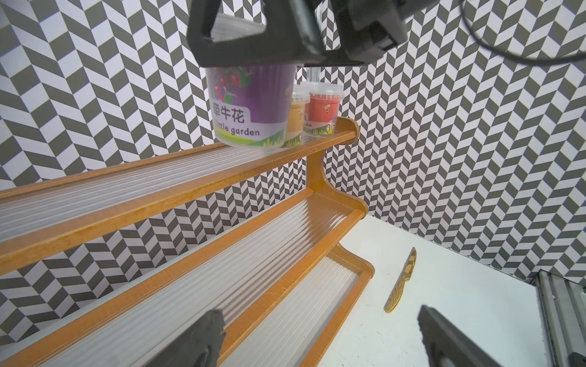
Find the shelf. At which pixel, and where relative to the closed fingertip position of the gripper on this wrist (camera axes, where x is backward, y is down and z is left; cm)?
(158, 202), offset (-5.0, -4.5, 10.7)

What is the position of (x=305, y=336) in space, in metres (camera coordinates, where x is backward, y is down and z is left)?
(-0.350, 0.224, 0.005)

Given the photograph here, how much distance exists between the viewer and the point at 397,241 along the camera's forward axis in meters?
0.55

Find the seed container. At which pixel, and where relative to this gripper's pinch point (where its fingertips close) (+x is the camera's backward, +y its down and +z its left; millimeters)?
(250,105), offset (-35, -104, 37)

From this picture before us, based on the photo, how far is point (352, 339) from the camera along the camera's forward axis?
35.1 centimetres

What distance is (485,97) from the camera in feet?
1.44

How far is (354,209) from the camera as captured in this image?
39.4 cm

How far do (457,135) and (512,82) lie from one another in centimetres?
12.4

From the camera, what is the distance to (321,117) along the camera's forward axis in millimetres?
296

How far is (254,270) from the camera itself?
0.882 feet

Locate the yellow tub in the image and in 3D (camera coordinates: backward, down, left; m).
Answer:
(296,117), at (-0.248, -0.087, 0.014)

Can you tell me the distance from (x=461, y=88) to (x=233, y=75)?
53.5 cm

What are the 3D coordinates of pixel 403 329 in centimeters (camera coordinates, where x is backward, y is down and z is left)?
(-36.8, 22.5, -17.0)

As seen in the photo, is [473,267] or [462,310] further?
[473,267]

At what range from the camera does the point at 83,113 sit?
333mm

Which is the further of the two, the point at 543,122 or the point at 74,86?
the point at 543,122

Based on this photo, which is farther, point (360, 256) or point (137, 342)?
point (360, 256)

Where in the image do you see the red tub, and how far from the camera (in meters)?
[321, 107], 0.288 meters

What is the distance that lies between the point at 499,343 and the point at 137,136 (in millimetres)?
748

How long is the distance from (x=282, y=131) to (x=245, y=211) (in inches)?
21.67

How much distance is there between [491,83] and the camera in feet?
1.40
